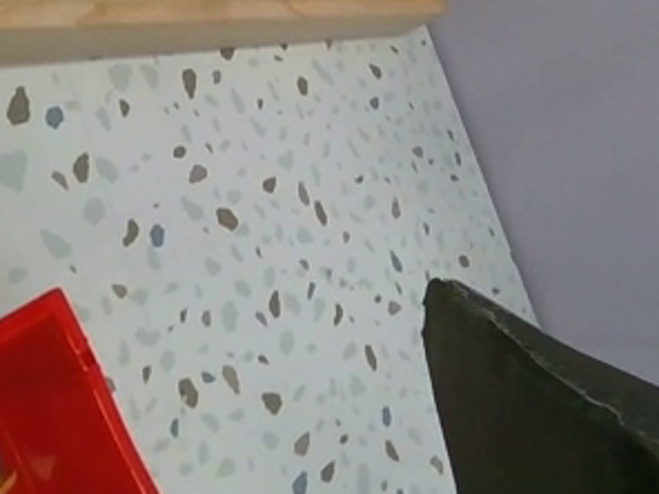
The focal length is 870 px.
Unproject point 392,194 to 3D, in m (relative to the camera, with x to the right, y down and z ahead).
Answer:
(0.056, -0.049, 0.805)

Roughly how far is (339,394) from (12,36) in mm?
358

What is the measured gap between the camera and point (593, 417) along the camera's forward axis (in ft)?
0.302

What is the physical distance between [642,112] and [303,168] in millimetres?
371

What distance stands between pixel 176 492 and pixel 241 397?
0.084 meters

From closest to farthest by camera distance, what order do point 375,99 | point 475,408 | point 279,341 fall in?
point 475,408 → point 279,341 → point 375,99

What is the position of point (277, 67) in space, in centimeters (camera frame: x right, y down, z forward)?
(-4.3, -14.8, 70.8)

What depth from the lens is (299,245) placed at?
671mm

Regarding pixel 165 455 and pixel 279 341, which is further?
pixel 279 341

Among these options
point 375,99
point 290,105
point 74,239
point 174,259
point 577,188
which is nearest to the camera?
point 74,239

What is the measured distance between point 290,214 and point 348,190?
90 millimetres

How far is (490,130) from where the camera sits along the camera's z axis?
95.8cm

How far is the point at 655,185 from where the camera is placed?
34.82 inches

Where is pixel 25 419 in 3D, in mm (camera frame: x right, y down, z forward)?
(-146, 83, 413)

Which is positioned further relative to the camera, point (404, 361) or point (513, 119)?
point (513, 119)

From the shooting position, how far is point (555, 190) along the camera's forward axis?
937mm

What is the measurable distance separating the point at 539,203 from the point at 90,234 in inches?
22.54

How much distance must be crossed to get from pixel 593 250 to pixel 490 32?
0.249 meters

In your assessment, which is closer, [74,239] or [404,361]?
[74,239]

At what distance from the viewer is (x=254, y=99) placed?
67.3cm

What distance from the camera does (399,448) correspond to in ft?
2.314

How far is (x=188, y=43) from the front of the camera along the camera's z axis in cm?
59.8

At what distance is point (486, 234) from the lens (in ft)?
3.054
